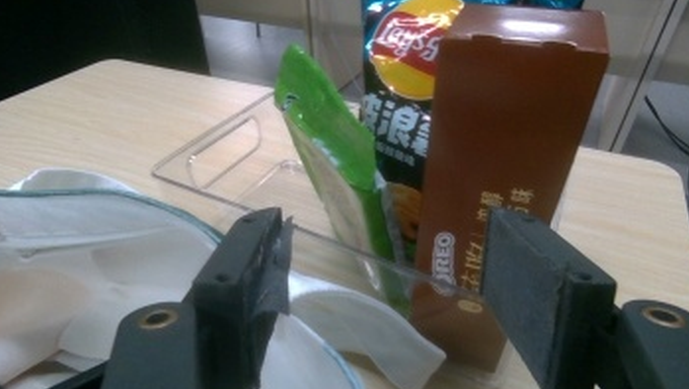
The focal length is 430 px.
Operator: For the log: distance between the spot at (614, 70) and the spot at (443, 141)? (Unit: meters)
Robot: ~1.50 meters
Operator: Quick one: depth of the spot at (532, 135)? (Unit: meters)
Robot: ~0.15 meters
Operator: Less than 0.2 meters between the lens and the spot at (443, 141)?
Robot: yes
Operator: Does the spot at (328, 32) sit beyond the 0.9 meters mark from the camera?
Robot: yes
